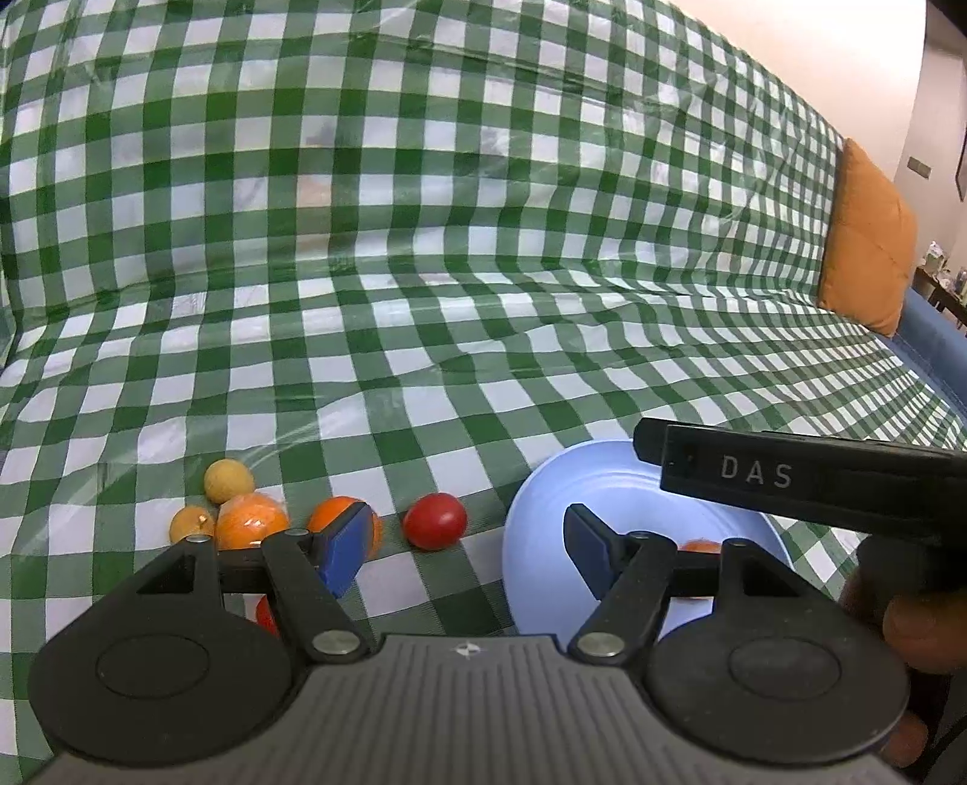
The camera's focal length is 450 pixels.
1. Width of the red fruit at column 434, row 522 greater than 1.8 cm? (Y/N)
Y
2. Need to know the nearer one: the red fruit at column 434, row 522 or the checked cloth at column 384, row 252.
Going with the red fruit.
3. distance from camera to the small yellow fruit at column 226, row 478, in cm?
It's about 21 cm away.
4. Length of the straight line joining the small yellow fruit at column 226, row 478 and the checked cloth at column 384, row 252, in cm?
Approximately 30 cm.
